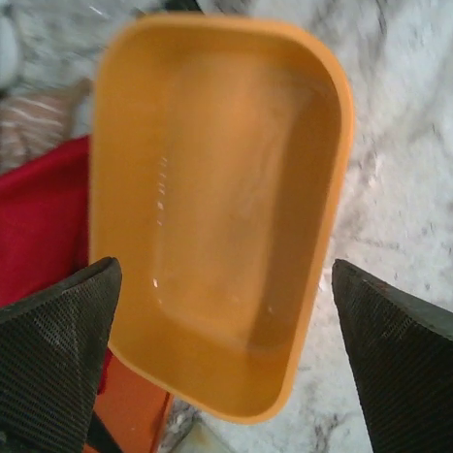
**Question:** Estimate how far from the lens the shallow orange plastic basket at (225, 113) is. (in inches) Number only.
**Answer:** 10.5

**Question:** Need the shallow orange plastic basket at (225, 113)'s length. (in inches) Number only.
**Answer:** 9.3

